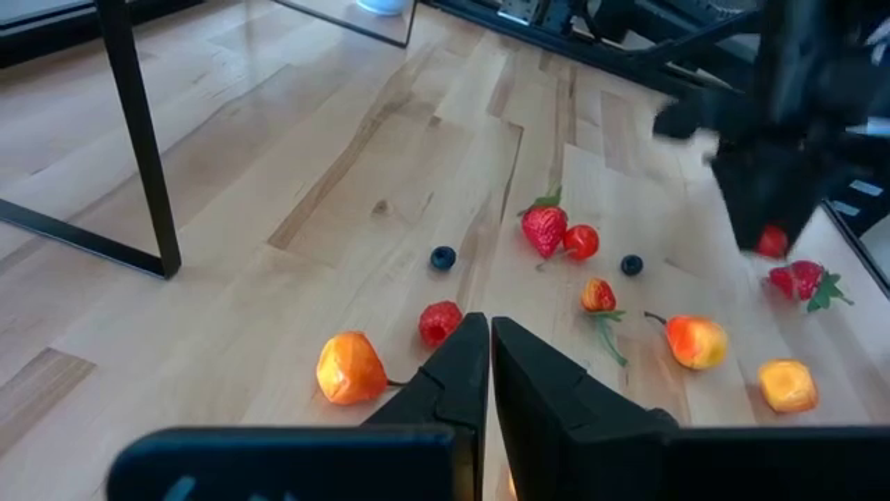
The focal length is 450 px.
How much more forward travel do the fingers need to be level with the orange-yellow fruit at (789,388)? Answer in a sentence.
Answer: In the pointing direction, the distance still to close between the jaws and the orange-yellow fruit at (789,388) is 5.1 inches.
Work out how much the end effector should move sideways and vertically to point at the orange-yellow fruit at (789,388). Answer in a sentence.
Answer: The planar move that aligns the end effector with the orange-yellow fruit at (789,388) is 7.6 inches right and 4.4 inches down.
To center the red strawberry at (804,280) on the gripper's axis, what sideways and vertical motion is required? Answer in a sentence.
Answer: To line the gripper up with the red strawberry at (804,280) in its own frame, it should move 11.4 inches right and 3.7 inches down.
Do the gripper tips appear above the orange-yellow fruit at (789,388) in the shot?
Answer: Yes.
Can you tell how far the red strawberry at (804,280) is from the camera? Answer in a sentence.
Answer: From the viewpoint of this photo, the red strawberry at (804,280) is 14.8 inches away.
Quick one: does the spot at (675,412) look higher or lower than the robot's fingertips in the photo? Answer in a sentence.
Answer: In the photo, the spot at (675,412) appears lower than the robot's fingertips.
